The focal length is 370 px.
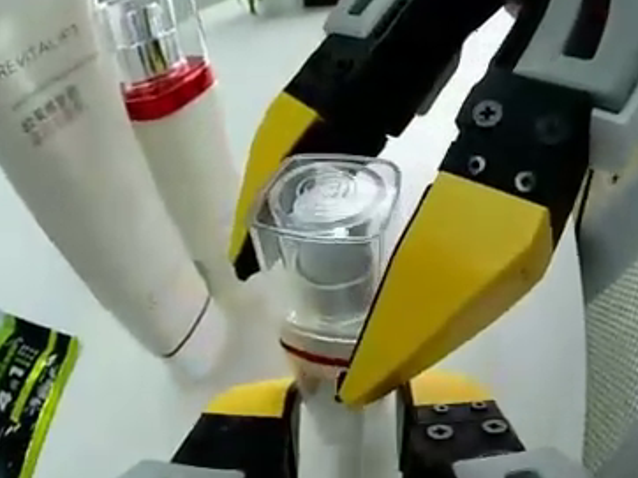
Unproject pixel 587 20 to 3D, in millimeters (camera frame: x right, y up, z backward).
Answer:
(51, 41, -49)

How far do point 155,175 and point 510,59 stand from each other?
124mm

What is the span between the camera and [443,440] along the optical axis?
7.3cm

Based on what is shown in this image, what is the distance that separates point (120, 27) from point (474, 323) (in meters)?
0.14

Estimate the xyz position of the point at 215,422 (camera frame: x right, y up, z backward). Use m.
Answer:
(-0.025, -0.045, -0.081)

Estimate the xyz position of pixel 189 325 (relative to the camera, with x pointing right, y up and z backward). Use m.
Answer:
(-0.057, -0.039, -0.157)

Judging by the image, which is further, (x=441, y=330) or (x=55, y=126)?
(x=55, y=126)

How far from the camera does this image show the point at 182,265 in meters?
0.15

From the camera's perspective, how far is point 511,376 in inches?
6.07

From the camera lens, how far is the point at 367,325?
0.06 metres

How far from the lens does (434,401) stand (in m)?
0.09

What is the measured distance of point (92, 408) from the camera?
0.16 meters

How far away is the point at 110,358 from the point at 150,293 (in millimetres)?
95

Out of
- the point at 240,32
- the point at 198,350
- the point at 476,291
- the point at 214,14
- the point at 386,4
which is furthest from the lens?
the point at 214,14

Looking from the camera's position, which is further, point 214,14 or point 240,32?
point 214,14

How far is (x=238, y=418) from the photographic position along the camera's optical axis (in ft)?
0.28

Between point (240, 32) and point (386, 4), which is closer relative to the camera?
point (386, 4)

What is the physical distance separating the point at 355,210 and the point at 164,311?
0.10m

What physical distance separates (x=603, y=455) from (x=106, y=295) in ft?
0.75

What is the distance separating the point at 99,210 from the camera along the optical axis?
105 mm

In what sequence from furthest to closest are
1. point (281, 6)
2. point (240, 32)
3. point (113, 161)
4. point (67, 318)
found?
point (281, 6), point (240, 32), point (67, 318), point (113, 161)

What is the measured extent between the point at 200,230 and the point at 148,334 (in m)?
0.05

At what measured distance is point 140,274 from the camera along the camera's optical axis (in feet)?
0.41
